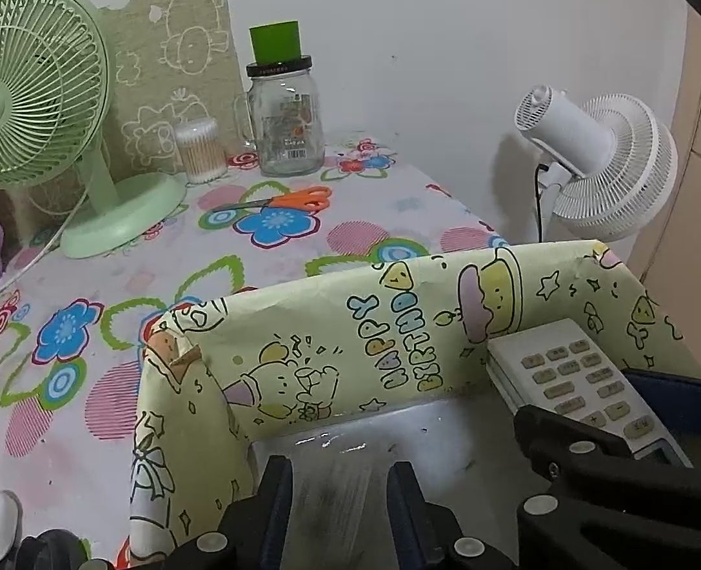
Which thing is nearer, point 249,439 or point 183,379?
point 183,379

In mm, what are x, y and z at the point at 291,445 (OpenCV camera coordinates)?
(-29, 78, 181)

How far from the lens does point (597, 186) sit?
1.779 ft

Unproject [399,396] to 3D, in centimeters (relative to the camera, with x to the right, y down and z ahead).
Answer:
(2.3, 5.2, 17.9)

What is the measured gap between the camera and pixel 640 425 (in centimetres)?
10.3

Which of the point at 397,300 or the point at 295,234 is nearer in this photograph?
the point at 397,300

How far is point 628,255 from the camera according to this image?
40.35 inches

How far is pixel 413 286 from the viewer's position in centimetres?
14.7

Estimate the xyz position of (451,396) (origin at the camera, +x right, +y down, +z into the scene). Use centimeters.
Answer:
(5.2, 5.5, 19.1)

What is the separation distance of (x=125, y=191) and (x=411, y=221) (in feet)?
1.15

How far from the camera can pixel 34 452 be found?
0.19 m

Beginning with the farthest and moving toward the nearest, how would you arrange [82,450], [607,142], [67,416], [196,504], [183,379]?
1. [607,142]
2. [67,416]
3. [82,450]
4. [183,379]
5. [196,504]

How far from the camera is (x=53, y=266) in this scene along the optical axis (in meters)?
0.38

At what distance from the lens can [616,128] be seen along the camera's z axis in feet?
1.69

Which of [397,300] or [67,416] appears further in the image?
[67,416]

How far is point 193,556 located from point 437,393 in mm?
146

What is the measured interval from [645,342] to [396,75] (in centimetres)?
55.9

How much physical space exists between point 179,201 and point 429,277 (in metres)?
0.38

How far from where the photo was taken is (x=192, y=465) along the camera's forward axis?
4.35 inches

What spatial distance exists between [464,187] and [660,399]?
67.6 centimetres

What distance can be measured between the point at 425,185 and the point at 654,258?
0.96m

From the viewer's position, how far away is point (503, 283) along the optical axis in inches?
6.10

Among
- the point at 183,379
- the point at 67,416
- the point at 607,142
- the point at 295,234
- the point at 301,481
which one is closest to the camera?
the point at 183,379
